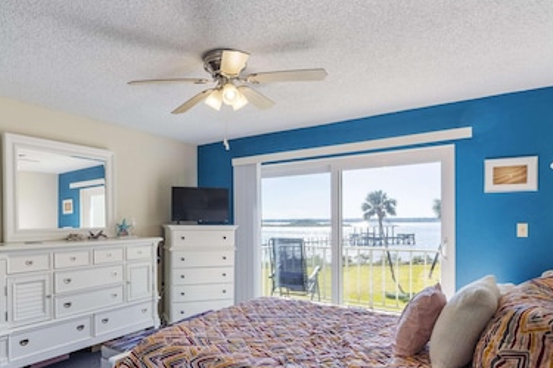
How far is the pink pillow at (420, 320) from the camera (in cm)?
185.5
